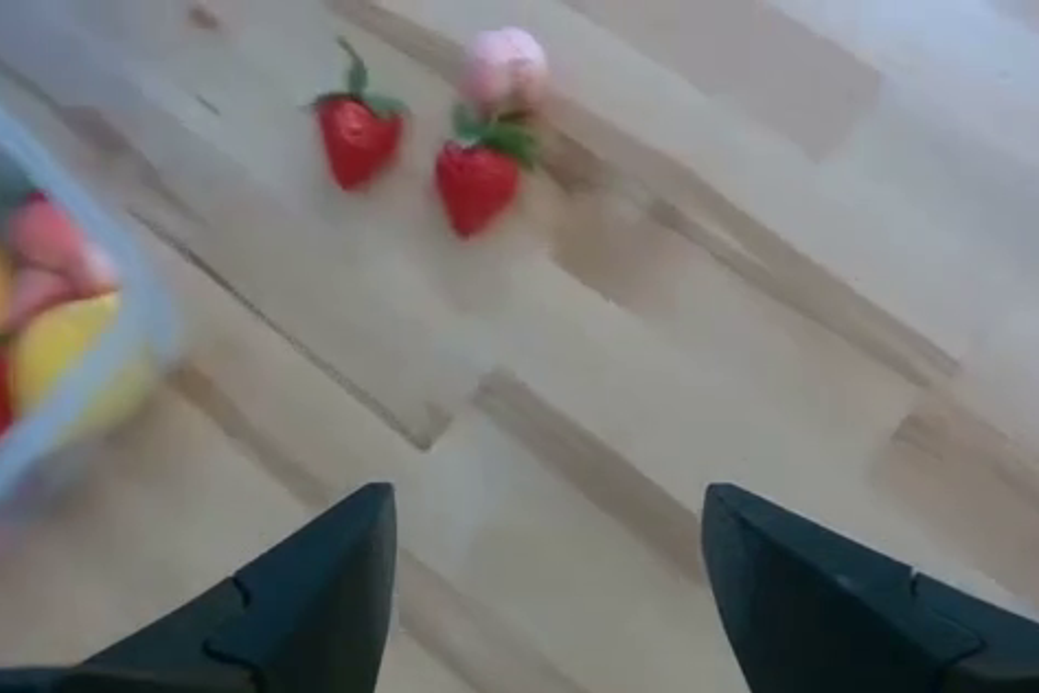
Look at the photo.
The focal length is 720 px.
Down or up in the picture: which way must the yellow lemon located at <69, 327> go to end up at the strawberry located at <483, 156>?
Up
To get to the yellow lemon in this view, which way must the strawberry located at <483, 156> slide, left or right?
Left
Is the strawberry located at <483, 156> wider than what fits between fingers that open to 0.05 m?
No
